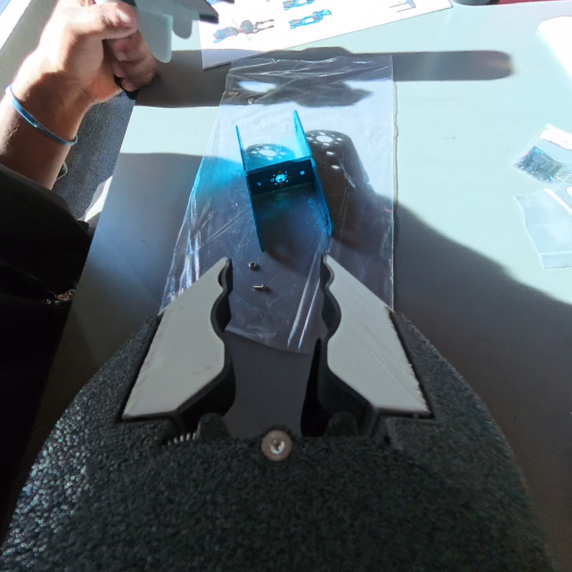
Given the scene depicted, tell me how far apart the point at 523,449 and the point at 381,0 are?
45.6 cm

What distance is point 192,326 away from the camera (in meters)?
0.085

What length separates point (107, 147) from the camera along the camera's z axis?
135.0cm

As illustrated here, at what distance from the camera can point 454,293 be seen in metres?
0.179

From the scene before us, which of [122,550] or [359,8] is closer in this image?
[122,550]

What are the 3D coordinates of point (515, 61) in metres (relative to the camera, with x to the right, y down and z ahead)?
(0.221, -0.216, 0.248)

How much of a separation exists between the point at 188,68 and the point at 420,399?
397 millimetres

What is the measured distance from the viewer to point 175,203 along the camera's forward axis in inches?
9.03

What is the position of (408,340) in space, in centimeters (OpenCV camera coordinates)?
(3.9, 1.7, 8.2)

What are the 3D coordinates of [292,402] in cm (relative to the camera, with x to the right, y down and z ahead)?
(0.4, 7.5, 16.4)

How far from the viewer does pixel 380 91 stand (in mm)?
253

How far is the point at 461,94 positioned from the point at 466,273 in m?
0.184

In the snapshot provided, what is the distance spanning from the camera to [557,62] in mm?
242

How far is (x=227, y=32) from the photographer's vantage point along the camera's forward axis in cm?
31.0

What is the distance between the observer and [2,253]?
0.621ft

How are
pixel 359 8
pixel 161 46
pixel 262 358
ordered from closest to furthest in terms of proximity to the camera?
pixel 262 358, pixel 161 46, pixel 359 8

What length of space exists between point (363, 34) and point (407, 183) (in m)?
0.208

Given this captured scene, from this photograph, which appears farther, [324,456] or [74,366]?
[74,366]

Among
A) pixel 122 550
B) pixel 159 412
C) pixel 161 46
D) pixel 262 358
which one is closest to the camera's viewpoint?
pixel 122 550

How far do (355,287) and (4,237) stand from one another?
0.264 meters

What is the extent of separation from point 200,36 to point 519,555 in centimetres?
47.2

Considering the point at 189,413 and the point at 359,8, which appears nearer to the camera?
the point at 189,413

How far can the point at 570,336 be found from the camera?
0.534ft
